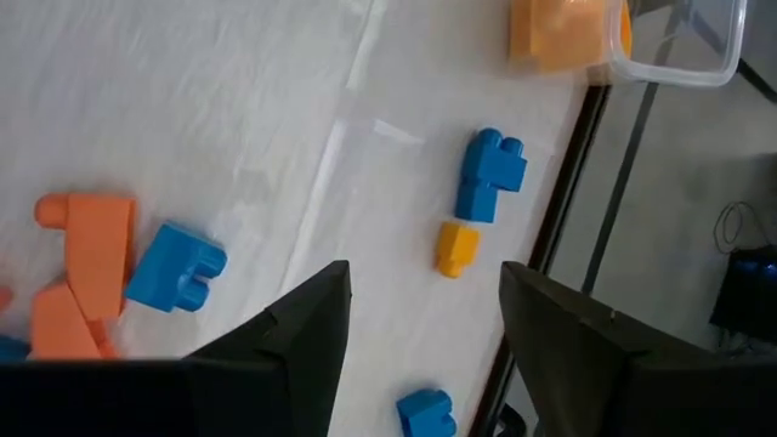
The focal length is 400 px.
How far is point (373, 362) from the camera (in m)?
0.436
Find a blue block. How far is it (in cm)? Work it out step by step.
Position in the image: (185, 260)
Opposite edges: (160, 308), (197, 234)
Span in the image = sqrt((197 - 160)**2 + (308 - 234)**2) = 83 px
True span ~ 6.6 cm
Distance = focal length * true span / span in the image = 400 * 6.6 / 83 = 31.8 cm
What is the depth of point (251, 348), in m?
0.060
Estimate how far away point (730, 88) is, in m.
2.081
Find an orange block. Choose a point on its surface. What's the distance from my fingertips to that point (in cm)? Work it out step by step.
Where the fingertips would meet: pixel (424, 285), depth ~ 10.9 cm
Orange block: pixel (95, 217), depth ~ 28.9 cm
Ahead = object depth - fingertip depth = 28.9 - 10.9 = 18.0 cm
Right of the fingertips ~ -22.6 cm
Down from the fingertips ~ -1.9 cm
Straight-line distance = sqrt(ahead**2 + right**2 + down**2) = sqrt(18.0**2 + (-22.6)**2 + (-1.9)**2) = 29.0 cm
